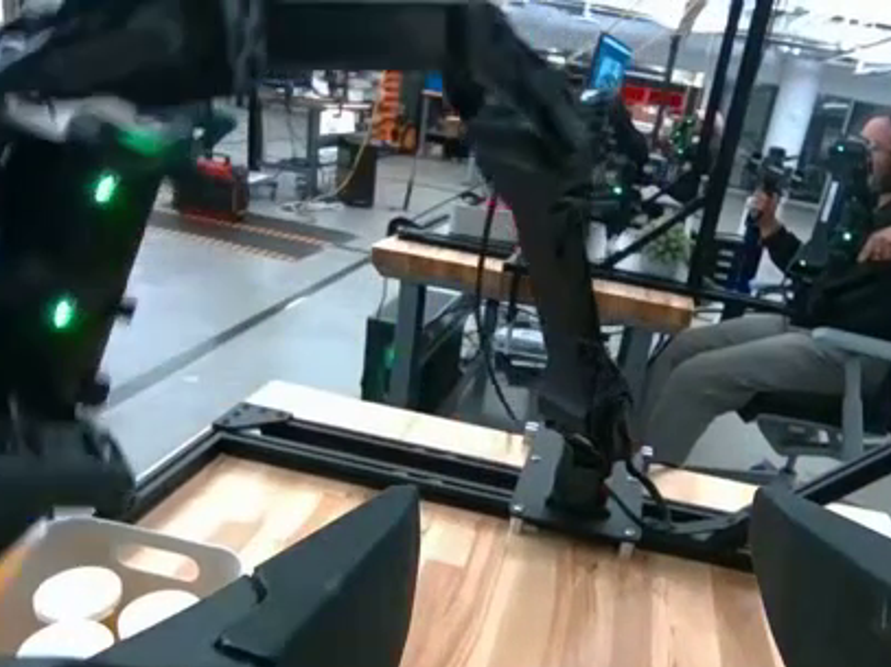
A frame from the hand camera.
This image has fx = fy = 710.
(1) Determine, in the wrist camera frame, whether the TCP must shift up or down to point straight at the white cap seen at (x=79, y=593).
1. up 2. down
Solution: 2
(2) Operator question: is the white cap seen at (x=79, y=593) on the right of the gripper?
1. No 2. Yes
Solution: 1
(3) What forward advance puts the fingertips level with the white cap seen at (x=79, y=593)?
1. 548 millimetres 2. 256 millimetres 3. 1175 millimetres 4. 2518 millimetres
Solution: 2
